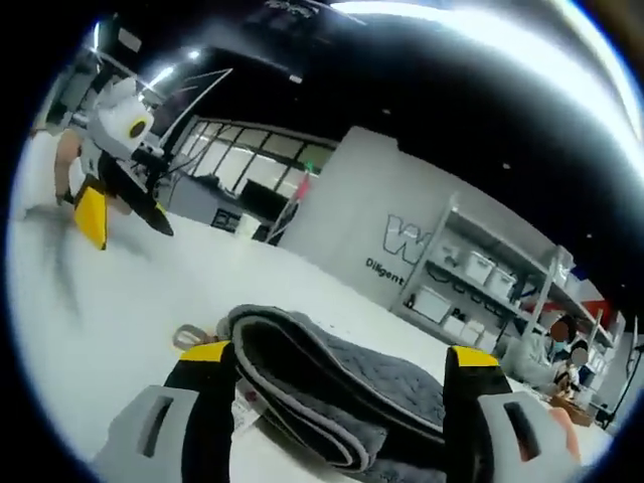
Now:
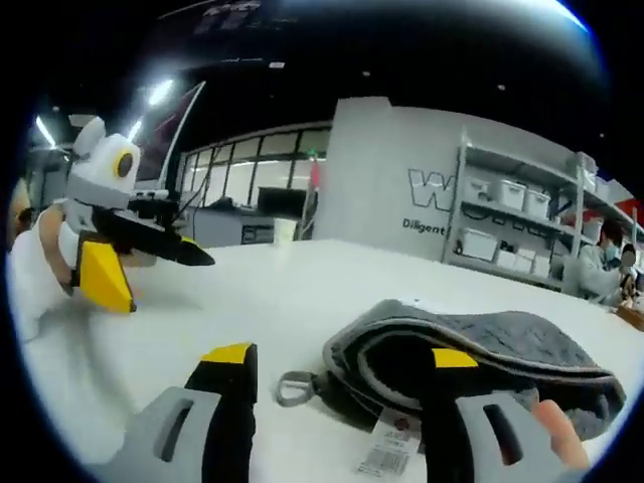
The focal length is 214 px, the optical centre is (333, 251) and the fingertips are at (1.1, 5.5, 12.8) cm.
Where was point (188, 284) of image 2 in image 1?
[149, 241]
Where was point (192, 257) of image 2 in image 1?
[158, 222]
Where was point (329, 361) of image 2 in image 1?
[218, 328]
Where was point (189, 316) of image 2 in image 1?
[142, 268]
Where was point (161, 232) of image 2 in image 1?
[143, 193]
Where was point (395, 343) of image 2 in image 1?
[261, 331]
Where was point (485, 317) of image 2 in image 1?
[364, 350]
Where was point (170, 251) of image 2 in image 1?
[144, 210]
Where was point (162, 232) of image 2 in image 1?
[144, 193]
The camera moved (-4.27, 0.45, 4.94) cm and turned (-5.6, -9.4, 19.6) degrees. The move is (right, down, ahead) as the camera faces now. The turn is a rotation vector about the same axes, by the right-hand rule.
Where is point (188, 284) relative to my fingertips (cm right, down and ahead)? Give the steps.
Match in image 1: (149, 241)
Lens distortion: too large to triangulate
Estimated depth ≈ 26.1 cm
Right of the camera ≈ -21.6 cm
Down from the camera ≈ 4.9 cm
From the fingertips = (right, down, depth) - fingertips = (-21.6, 4.9, 26.1) - (1.1, 5.5, 12.8) = (-22.7, -0.6, 13.3) cm
Between the fingers? no
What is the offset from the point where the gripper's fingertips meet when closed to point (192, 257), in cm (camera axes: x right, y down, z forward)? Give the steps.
Match in image 1: (158, 222)
Lens distortion: too large to triangulate
Estimated depth ≈ 19.8 cm
Right of the camera ≈ -15.6 cm
Down from the camera ≈ 0.6 cm
From the fingertips = (right, down, depth) - fingertips = (-15.6, 0.6, 19.8) - (1.1, 5.5, 12.8) = (-16.7, -4.9, 7.0) cm
Between the fingers? no
